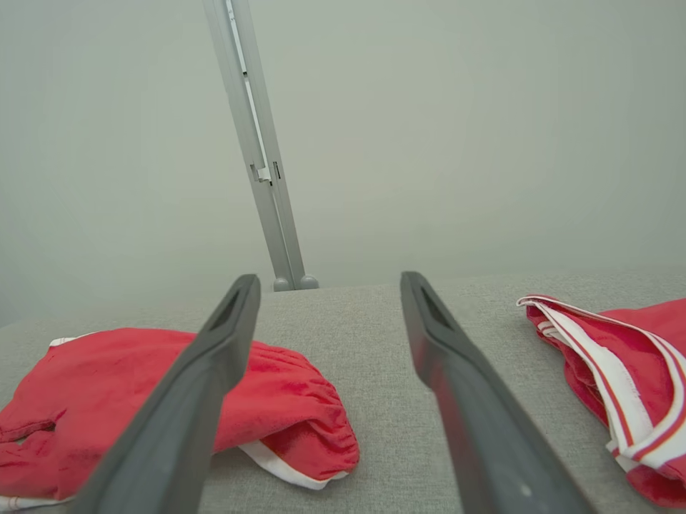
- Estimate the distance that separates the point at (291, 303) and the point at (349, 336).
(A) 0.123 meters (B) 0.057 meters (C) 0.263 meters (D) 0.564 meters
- (A)
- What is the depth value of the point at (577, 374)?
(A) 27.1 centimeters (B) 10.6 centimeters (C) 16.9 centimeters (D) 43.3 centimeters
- (A)
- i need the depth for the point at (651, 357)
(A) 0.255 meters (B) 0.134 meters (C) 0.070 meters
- (A)
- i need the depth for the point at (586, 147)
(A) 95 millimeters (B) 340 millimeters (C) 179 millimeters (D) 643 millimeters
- (D)
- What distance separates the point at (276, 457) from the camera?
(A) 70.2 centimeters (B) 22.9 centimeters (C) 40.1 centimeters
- (B)
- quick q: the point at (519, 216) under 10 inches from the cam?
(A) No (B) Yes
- (A)
